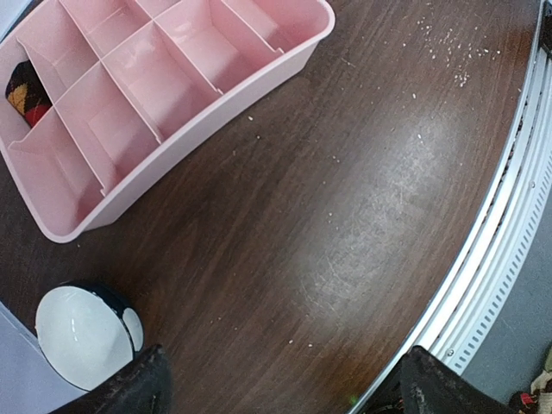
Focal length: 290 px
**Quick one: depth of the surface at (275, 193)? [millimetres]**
287mm

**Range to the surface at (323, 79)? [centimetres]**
29.1cm

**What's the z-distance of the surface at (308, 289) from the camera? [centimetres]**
29.2cm

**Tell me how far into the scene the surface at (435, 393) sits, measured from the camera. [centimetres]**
6.7cm

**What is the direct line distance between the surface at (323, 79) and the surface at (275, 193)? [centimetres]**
13.6cm

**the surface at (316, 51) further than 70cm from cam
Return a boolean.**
false

